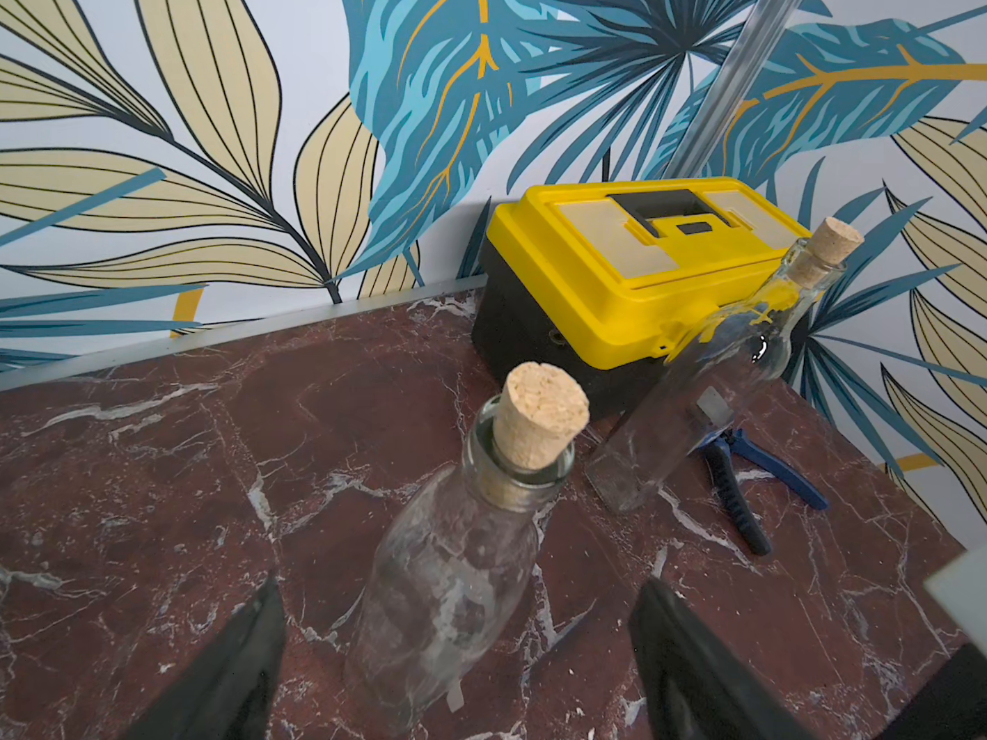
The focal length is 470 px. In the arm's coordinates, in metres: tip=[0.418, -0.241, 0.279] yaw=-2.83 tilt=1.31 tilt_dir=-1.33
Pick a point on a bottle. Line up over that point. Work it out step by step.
Bottle: pixel (445, 570)
Going straight down, the gripper lands: below the picture
Offset right in the picture ≈ 0.011 m
Offset up in the picture ≈ 0.032 m
Picture right, in the arm's axes = (cos(yaw), sin(yaw)) = (cos(-2.83), sin(-2.83)) = (-0.952, -0.307)
Picture up, in the arm's axes = (-sin(yaw), cos(yaw)) = (0.307, -0.952)
Move = offset right * picture right + offset up * picture up = 0.011 * (-0.952, -0.307) + 0.032 * (0.307, -0.952) = (-0.001, -0.034) m
New position = tip + move = (0.418, -0.241) + (-0.001, -0.034) = (0.417, -0.275) m
Length of the move = sqrt((-0.001)^2 + (-0.034)^2) = 0.034 m
Lined up already (within 0.02 m)? 0.034 >= 0.02, so no
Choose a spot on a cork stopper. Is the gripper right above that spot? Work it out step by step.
Cork stopper: pixel (542, 410)
Going straight down, the gripper lands: below the picture
Offset right in the picture ≈ 0.018 m
Offset up in the picture ≈ 0.039 m
Picture right, in the arm's axes = (cos(yaw), sin(yaw)) = (cos(-2.83), sin(-2.83)) = (-0.952, -0.307)
Picture up, in the arm's axes = (-sin(yaw), cos(yaw)) = (0.307, -0.952)
Move = offset right * picture right + offset up * picture up = 0.018 * (-0.952, -0.307) + 0.039 * (0.307, -0.952) = (-0.005, -0.043) m
New position = tip + move = (0.418, -0.241) + (-0.005, -0.043) = (0.413, -0.284) m
Length of the move = sqrt((-0.005)^2 + (-0.043)^2) = 0.043 m
Lined up (within 0.02 m)? 0.043 >= 0.02, so no
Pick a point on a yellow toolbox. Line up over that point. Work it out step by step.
Yellow toolbox: pixel (640, 272)
Going straight down, the gripper lands: below the picture
Offset right in the picture ≈ 0.167 m
Offset up in the picture ≈ 0.268 m
Picture right, in the arm's axes = (cos(yaw), sin(yaw)) = (cos(-2.83), sin(-2.83)) = (-0.952, -0.307)
Picture up, in the arm's axes = (-sin(yaw), cos(yaw)) = (0.307, -0.952)
Move = offset right * picture right + offset up * picture up = 0.167 * (-0.952, -0.307) + 0.268 * (0.307, -0.952) = (-0.077, -0.306) m
New position = tip + move = (0.418, -0.241) + (-0.077, -0.306) = (0.341, -0.547) m
Length of the move = sqrt((-0.077)^2 + (-0.306)^2) = 0.316 m
Lined up already (within 0.02 m)? 0.316 >= 0.02, so no
